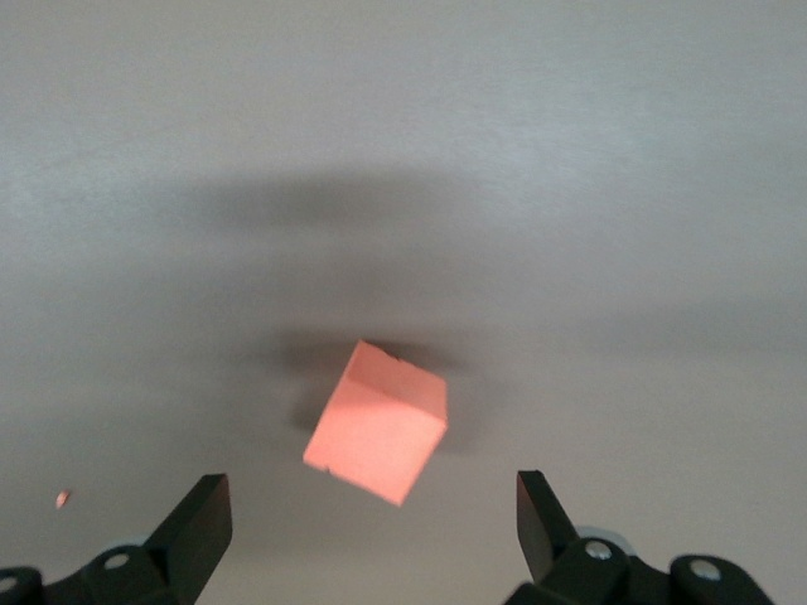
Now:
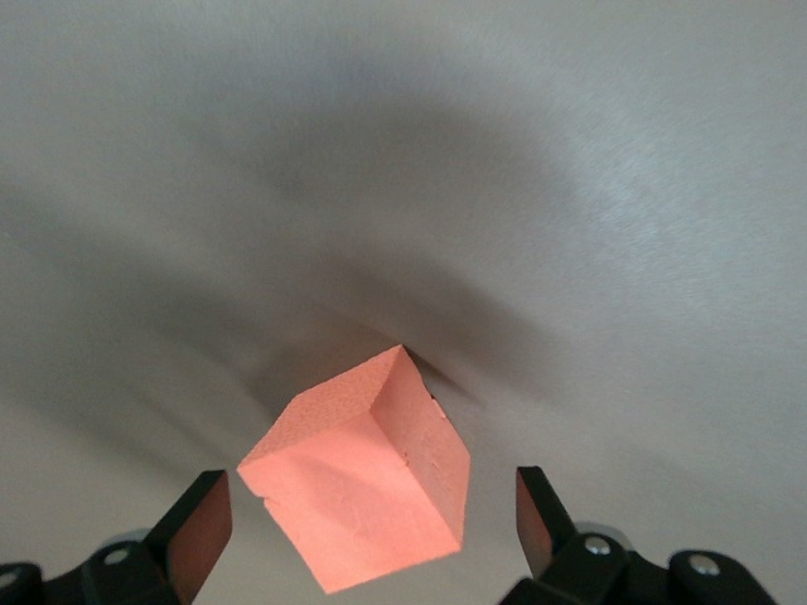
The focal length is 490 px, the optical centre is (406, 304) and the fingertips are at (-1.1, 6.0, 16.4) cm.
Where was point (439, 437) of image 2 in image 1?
[413, 377]
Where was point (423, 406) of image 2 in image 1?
[393, 366]
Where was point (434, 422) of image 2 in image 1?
[406, 371]
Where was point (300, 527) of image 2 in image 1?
[346, 456]
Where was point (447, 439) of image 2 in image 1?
[420, 376]
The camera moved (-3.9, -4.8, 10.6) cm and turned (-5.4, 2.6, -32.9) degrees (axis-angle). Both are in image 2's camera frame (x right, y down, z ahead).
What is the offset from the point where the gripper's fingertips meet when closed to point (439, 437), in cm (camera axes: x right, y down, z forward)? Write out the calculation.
Match in image 1: (413, 377)
Lens distortion: small
Corrected for the turn = (413, 377) rotated by (5.4, -2.6, 32.9) degrees = (364, 319)
Parallax in y = 319 − 437 = -118 px
Pixels from centre = 319 − 304 = 15 px
Depth = (focal length × move down − pixels from centre × move ahead) ÷ parallax = (490 × (-4.8) − 15 × 10.6) ÷ (-118) = (-2352 − 159) ÷ (-118) = -2511 ÷ (-118) = 21.3 cm
Right of the camera = (x − centre x) × depth ÷ focal length = (439 − 406) × 21.3 ÷ 490 = 1.4 cm
Down from the camera = (y − centre y) × depth ÷ focal length = (437 − 304) × 21.3 ÷ 490 = 5.8 cm
From the fingertips = (right, down, depth) − fingertips = (1.4, 5.8, 21.3) − (-1.1, 6.0, 16.4) = (2.5, -0.2, 4.9) cm
Would the fingertips close on that exact spot? no
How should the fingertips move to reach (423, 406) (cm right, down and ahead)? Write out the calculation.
Match in image 1: (393, 366)
Lens distortion: small
Corrected for the turn = (393, 366) rotated by (5.4, -2.6, 32.9) degrees = (353, 299)
Parallax in y = 299 − 406 = -107 px
Pixels from centre = 299 − 304 = -5 px
Depth = (focal length × move down − pixels from centre × move ahead) ÷ parallax = (490 × (-4.8) − (-5) × 10.6) ÷ (-107) = (-2352 − (-53)) ÷ (-107) = -2299 ÷ (-107) = 21.5 cm
Right of the camera = (x − centre x) × depth ÷ focal length = (423 − 406) × 21.5 ÷ 490 = 0.7 cm
Down from the camera = (y − centre y) × depth ÷ focal length = (406 − 304) × 21.5 ÷ 490 = 4.5 cm
From the fingertips = (right, down, depth) − fingertips = (0.7, 4.5, 21.5) − (-1.1, 6.0, 16.4) = (1.8, -1.5, 5.1) cm
Would the fingertips close on that exact spot? no
